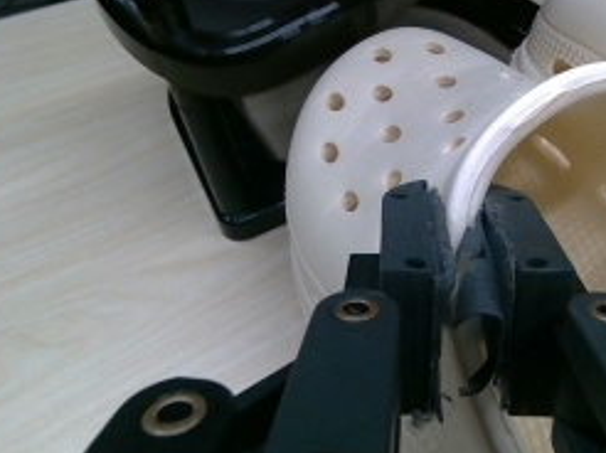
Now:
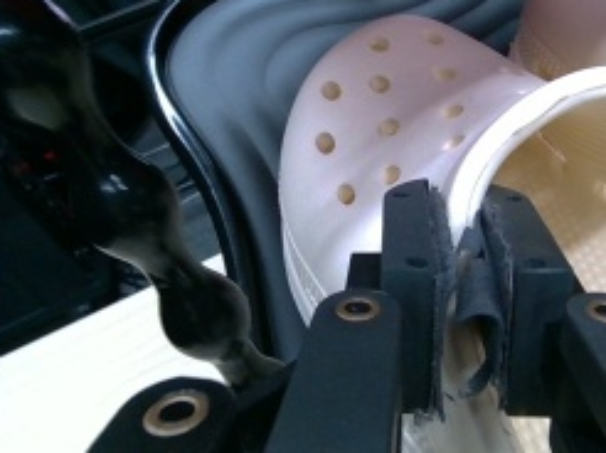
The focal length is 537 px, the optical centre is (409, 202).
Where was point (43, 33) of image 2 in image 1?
moved
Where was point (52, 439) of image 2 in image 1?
out of view
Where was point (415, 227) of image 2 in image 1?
on the gripper
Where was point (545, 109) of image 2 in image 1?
moved
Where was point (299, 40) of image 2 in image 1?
out of view
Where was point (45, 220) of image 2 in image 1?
out of view
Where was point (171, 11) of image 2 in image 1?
out of view
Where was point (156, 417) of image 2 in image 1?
on the gripper
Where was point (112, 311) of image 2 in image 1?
out of view
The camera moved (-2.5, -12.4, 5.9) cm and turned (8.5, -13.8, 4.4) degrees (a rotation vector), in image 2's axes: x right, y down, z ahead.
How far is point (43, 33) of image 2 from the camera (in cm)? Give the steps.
Match in image 1: it moved, so can't triangulate
Depth ≈ 7.2 cm
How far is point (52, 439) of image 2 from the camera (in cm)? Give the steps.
Match in image 1: out of view, so can't triangulate
Depth ≈ 36.1 cm
